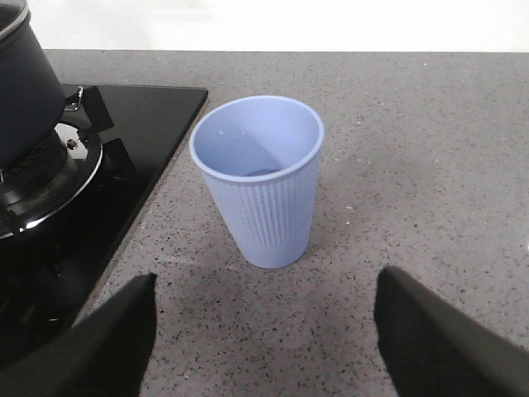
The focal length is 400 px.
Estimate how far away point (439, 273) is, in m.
0.285
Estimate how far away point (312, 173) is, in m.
0.239
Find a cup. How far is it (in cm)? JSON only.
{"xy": [256, 146], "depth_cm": 28.5}
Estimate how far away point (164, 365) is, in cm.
26.1
